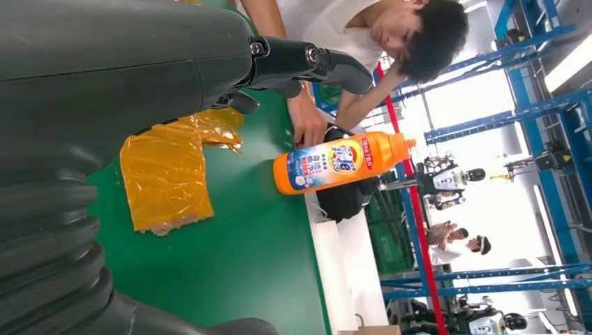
Query: Has the spot at pixel (356,110) got more than 200cm of space between it and the camera?
Result: No
